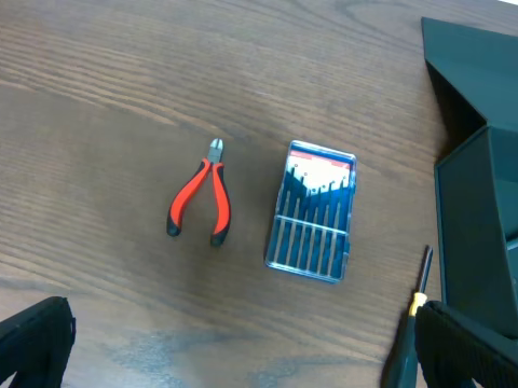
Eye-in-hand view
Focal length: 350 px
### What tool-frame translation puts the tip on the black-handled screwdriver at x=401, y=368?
0.130 metres right; 0.183 metres down; 0.124 metres forward

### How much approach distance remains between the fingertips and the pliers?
0.252 metres

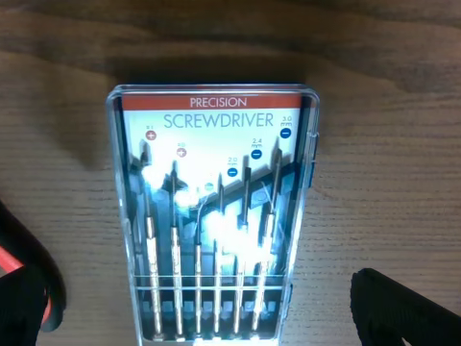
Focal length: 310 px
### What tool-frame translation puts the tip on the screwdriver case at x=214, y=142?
0.007 metres right; 0.030 metres up; 0.041 metres forward

